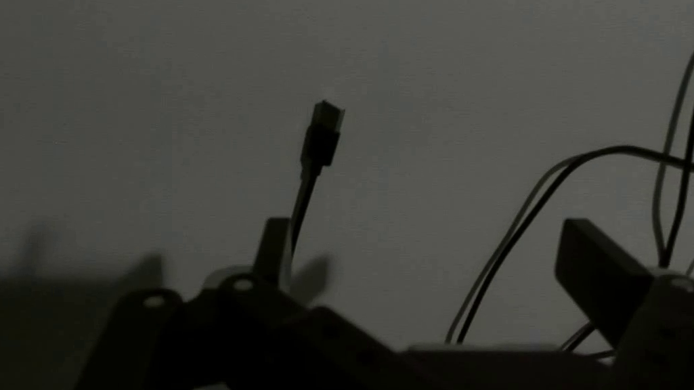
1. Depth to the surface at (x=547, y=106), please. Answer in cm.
~25.3 cm
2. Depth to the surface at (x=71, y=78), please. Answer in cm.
~21.6 cm
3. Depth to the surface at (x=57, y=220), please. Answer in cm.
~24.7 cm
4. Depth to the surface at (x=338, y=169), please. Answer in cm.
~25.4 cm
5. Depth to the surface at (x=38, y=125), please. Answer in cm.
~22.4 cm
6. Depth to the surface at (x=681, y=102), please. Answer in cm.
~26.1 cm
